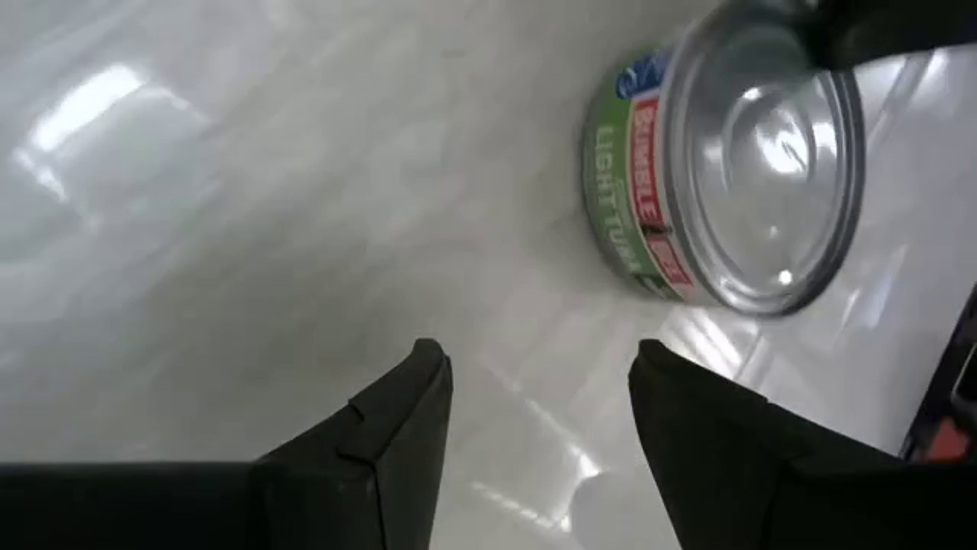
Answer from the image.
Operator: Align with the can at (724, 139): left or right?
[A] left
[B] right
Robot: [B]
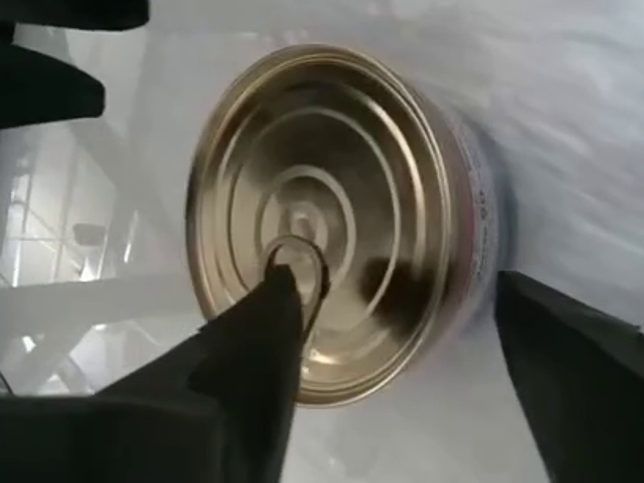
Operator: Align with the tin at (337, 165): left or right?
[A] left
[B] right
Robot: [A]
